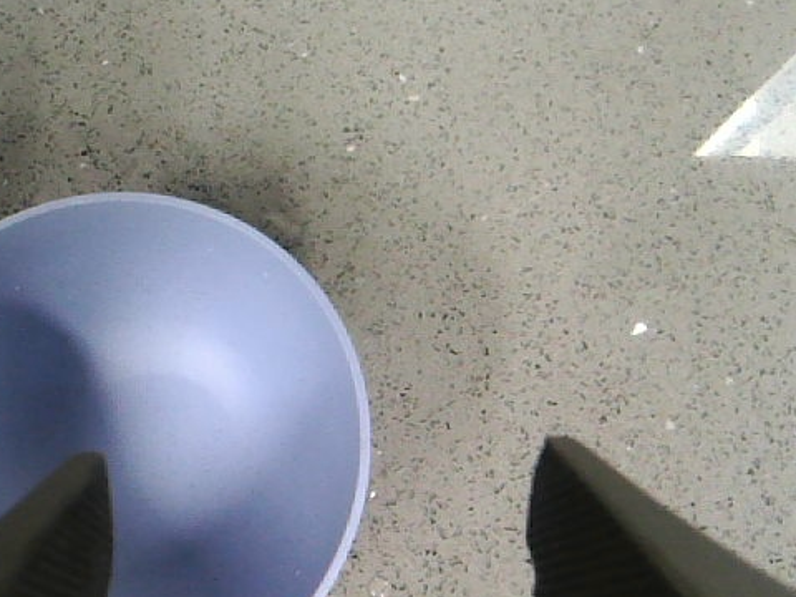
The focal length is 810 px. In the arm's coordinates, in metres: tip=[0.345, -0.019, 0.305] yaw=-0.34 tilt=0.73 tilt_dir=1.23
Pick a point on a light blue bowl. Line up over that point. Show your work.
Light blue bowl: pixel (133, 327)
Going straight down, the gripper lands at: (334, 549)
Offset right in the image ≈ -0.067 m
Offset up in the image ≈ 0.078 m
Image right, in the arm's axes = (cos(yaw), sin(yaw)) = (cos(-0.34), sin(-0.34)) = (0.943, -0.333)
Image up, in the arm's axes = (-sin(yaw), cos(yaw)) = (0.333, 0.943)
Move = offset right × image right + offset up × image up = -0.067 × (0.943, -0.333) + 0.078 × (0.333, 0.943) = (-0.037, 0.096) m
Target = tip + move = (0.345, -0.019) + (-0.037, 0.096) = (0.308, 0.077) m
Length of the move = √((-0.037)² + 0.096²) = 0.103 m
Lined up before moving (within 0.02 m)? 0.103 ≥ 0.02, so no
